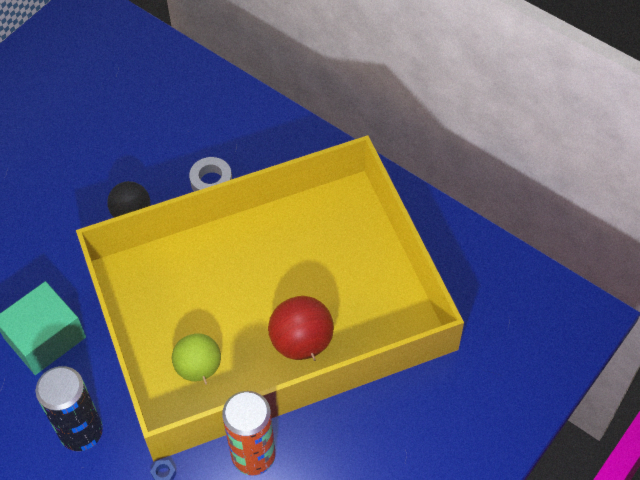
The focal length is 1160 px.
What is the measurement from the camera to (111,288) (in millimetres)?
1499

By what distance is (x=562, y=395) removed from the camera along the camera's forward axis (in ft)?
4.649

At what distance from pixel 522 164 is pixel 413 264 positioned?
32.2 cm

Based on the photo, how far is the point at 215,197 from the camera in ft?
4.947

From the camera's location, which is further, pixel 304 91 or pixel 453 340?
pixel 304 91

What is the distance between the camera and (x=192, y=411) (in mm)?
1409

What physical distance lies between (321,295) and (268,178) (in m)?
0.170

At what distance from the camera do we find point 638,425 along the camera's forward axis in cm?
98.0

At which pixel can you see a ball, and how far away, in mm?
(127, 198), 1510 mm

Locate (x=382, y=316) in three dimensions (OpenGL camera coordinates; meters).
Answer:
(0.080, -0.098, -1.473)

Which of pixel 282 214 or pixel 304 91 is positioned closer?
pixel 282 214

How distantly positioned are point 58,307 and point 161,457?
0.742ft

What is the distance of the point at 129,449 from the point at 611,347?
609 mm

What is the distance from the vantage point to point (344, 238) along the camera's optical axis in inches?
60.41

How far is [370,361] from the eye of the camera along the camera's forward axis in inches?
54.22

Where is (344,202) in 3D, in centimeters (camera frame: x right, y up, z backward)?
(3.3, 5.1, -156.4)

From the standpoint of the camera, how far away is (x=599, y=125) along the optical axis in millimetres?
1548

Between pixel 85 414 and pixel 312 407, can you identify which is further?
pixel 312 407
